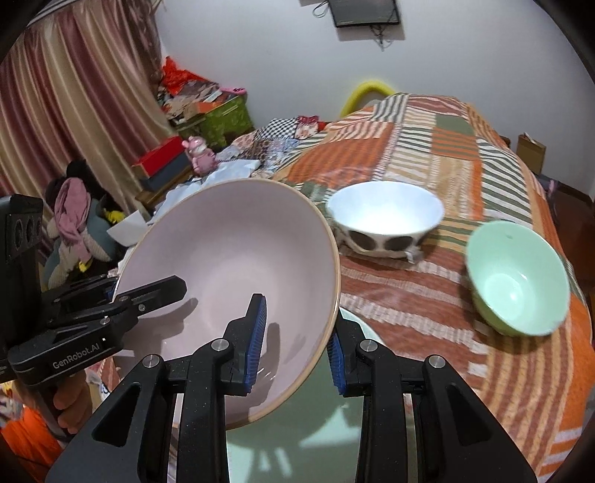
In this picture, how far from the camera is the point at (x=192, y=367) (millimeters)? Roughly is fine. 63 millimeters.
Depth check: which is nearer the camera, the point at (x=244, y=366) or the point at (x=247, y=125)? The point at (x=244, y=366).
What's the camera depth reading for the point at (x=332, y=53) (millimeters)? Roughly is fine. 1070 millimeters.
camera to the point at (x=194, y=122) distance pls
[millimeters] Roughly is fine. 1356 millimeters.
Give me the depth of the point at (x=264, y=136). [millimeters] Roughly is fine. 1021 millimeters.
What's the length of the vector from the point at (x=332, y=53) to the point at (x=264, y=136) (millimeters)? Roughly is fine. 813 millimeters.
